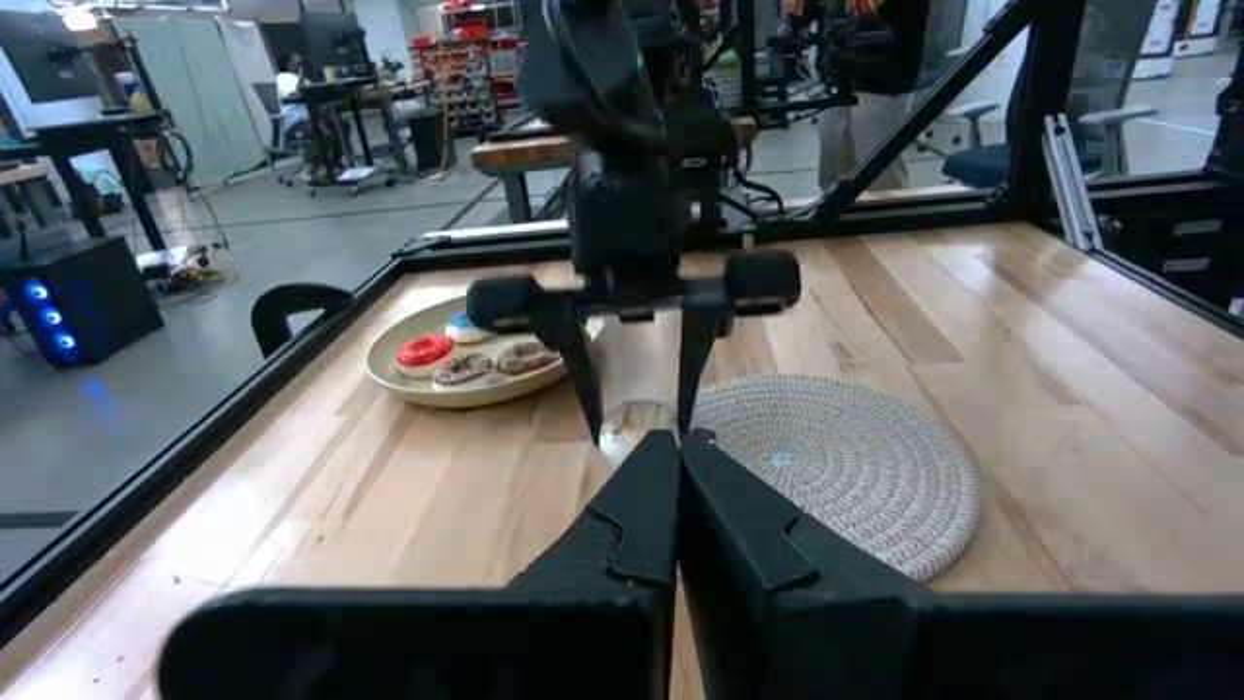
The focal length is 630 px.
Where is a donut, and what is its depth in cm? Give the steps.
Pixel: (424, 350)
Opposite edges: (402, 375), (442, 335)
Size in the image = √((442 - 402)² + (375 - 335)²) = 57 px
Physical size ≈ 4.9 cm
Distance from the camera = focal length · physical size / size in the image = 630 · 4.9 / 57 = 54.2 cm
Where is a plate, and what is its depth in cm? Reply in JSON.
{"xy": [498, 387], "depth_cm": 45.8}
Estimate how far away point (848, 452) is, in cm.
37.9
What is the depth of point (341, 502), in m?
0.394
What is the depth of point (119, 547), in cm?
37.5
